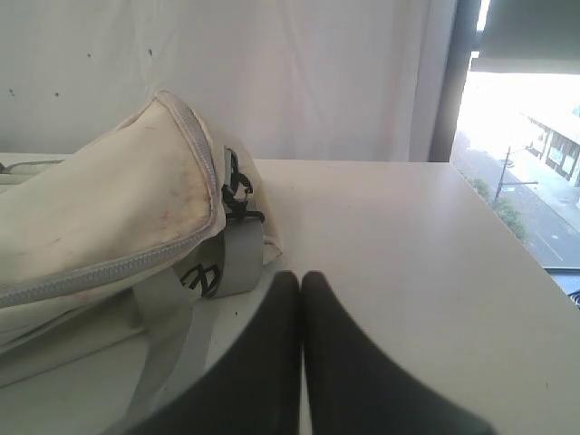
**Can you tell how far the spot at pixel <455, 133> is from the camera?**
~83.0 cm

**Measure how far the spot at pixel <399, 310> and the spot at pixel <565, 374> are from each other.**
~13.6 cm

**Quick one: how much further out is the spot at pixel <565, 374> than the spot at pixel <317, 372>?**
~28.1 cm

